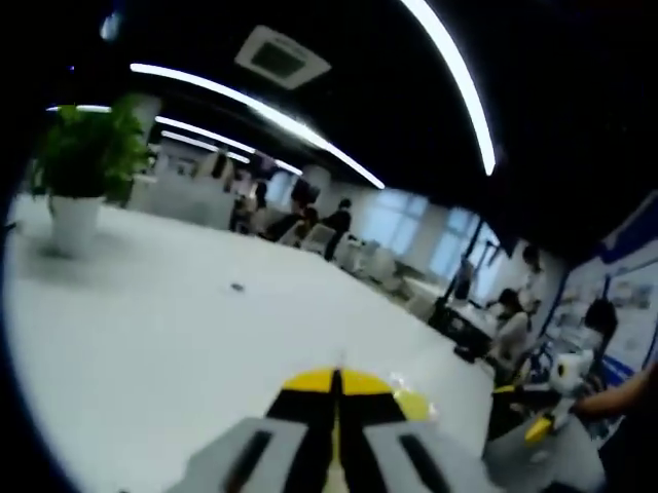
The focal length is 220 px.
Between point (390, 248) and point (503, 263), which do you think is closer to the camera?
point (503, 263)

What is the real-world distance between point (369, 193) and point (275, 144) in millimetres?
2906

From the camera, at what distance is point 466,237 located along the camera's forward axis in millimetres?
3846

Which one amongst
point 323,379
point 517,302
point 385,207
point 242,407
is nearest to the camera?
point 323,379

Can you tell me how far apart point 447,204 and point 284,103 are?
155.48 inches

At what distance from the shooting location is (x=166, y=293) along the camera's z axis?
0.994ft

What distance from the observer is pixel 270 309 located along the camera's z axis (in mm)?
447

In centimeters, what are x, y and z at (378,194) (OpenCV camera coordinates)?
(104.3, -187.0, 523.7)

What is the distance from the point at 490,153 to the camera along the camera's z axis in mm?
1763

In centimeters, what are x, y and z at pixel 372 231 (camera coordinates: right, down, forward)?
(83.9, -87.4, 514.7)

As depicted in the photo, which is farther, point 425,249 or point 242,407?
point 425,249

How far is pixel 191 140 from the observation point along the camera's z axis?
146.20 inches

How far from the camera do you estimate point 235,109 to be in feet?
10.96

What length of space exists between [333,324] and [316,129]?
435.5cm

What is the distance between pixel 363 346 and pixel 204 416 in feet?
1.21

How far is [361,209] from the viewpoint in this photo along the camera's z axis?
5437mm

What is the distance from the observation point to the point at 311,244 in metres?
3.05

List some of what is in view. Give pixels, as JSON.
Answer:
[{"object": "white table", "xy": [154, 339]}]
